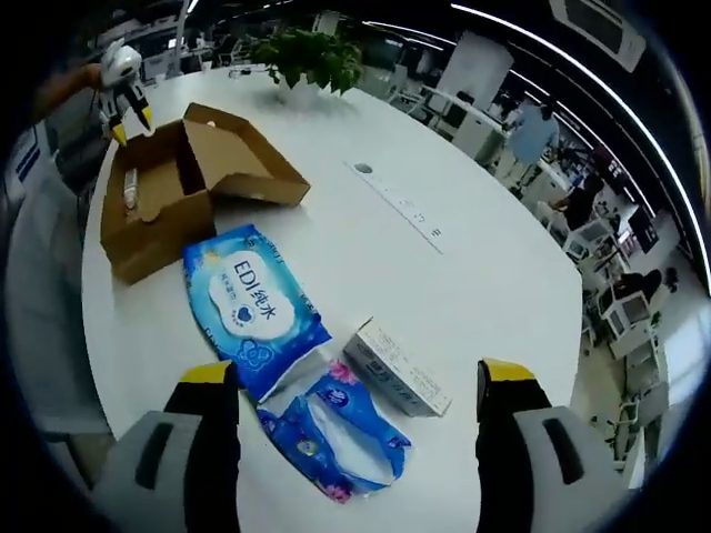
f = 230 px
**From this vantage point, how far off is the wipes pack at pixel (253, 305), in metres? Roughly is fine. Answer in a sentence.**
From where the picture was taken, the wipes pack at pixel (253, 305) is about 0.22 m away.

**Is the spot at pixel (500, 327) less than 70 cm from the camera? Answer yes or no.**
Yes.

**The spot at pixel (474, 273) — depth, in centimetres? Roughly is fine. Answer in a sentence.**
The distance between the lens and the spot at pixel (474, 273) is 39 cm.

